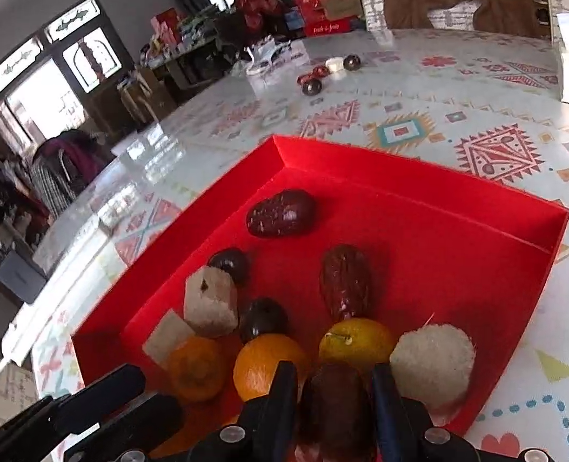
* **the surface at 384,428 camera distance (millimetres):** 74
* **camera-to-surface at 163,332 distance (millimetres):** 175
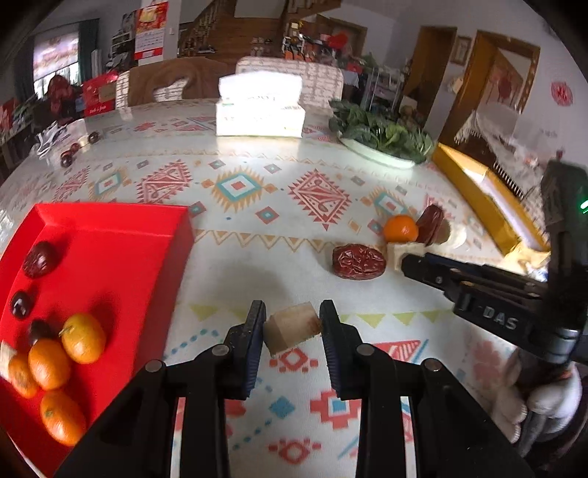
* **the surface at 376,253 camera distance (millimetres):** 168
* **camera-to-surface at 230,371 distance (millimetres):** 67
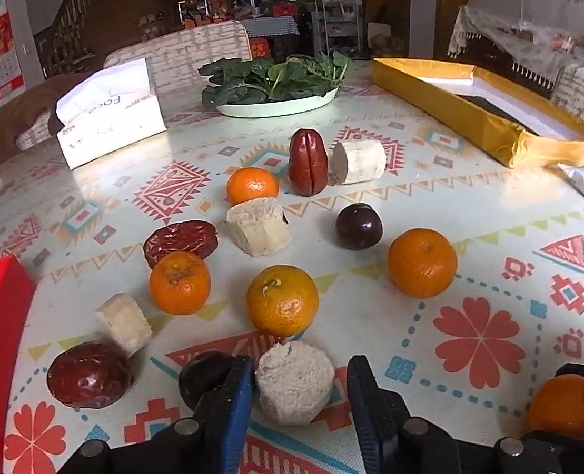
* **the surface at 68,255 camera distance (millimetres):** 218
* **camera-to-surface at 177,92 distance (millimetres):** 562
